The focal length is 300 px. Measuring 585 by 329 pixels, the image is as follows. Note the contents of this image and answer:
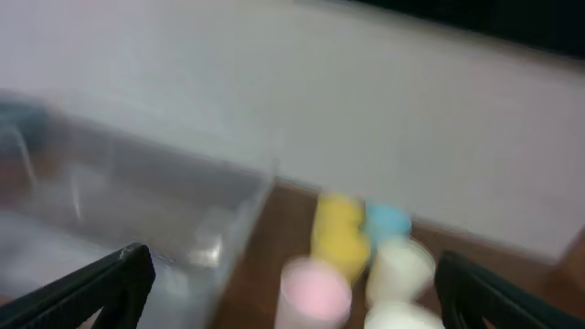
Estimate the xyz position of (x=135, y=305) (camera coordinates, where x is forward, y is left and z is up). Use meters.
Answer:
(0.087, 0.046, -0.042)

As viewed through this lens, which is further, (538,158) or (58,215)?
(538,158)

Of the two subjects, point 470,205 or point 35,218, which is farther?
point 470,205

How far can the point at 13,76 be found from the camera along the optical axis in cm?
71.3

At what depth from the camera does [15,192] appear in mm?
447

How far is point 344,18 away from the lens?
0.52 metres

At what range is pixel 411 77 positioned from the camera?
0.53 m

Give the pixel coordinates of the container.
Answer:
(137,191)

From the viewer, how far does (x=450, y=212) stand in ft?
2.06

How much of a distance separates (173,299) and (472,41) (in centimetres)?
57.2

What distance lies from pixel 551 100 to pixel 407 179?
0.906 feet

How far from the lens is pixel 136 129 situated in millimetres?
696

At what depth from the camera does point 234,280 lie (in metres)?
0.40

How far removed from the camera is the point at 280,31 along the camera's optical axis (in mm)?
543

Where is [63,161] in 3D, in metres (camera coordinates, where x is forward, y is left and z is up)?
(0.543, 0.418, 0.004)

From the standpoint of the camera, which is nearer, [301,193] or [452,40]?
[452,40]

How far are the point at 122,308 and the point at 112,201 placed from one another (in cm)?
45.9

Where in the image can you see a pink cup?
(313, 291)

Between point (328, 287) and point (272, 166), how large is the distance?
35.8 centimetres
